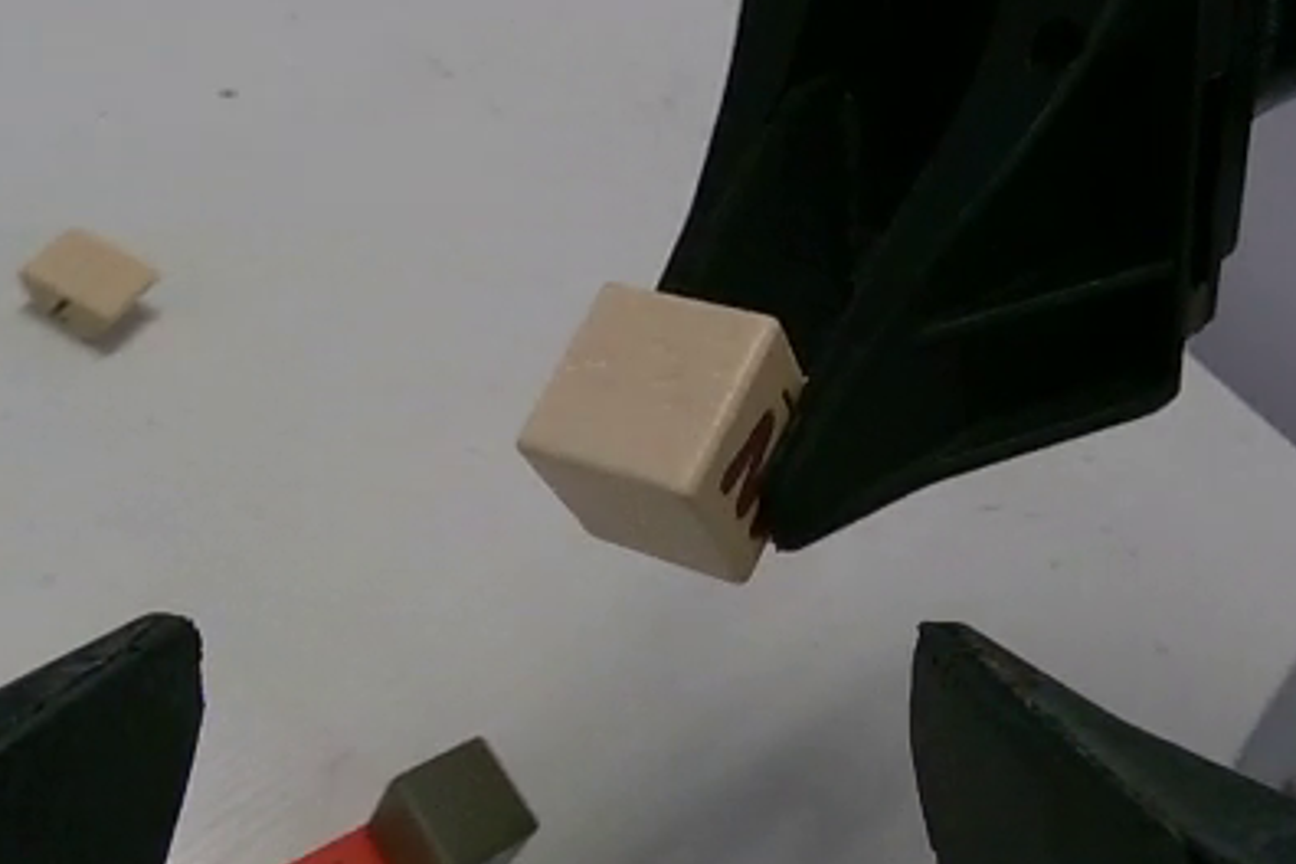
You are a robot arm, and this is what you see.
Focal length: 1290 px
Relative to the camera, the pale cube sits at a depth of 17.5 cm.
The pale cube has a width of 3.3 cm.
